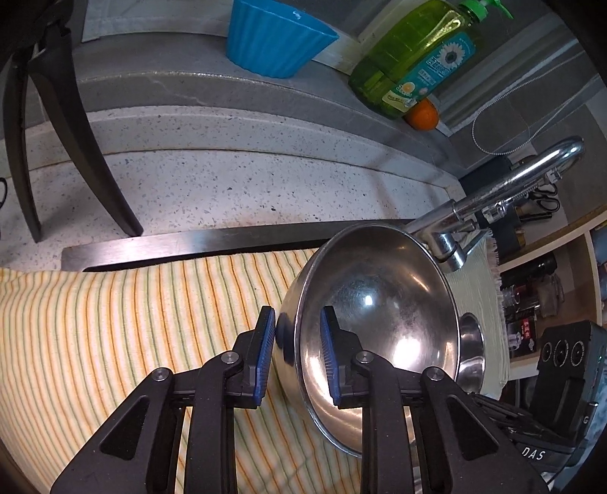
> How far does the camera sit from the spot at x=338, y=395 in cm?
6.4 cm
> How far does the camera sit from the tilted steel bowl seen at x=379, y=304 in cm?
16.8 cm
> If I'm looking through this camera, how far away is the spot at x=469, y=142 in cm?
44.3 cm
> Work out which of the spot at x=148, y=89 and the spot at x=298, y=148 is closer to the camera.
The spot at x=148, y=89
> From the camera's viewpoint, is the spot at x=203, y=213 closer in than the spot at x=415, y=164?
Yes
